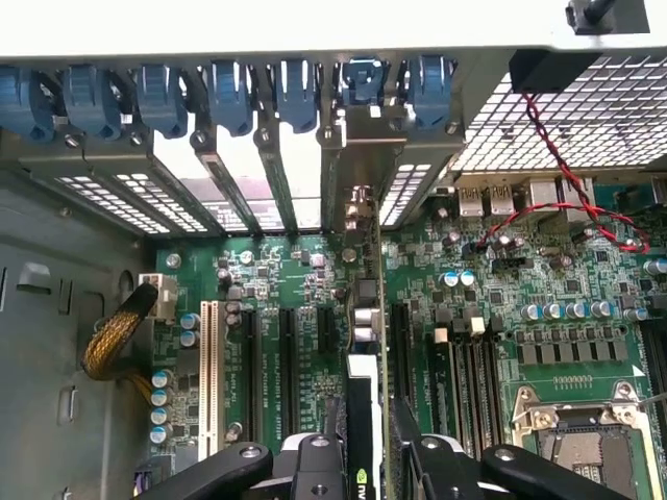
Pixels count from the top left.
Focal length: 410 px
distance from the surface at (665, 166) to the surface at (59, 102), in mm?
275mm
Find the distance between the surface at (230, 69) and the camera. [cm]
11.6cm
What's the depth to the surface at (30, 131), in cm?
12.1cm
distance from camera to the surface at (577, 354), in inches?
8.9in
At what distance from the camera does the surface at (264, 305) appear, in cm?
23.0cm
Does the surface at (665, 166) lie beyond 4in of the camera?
Yes
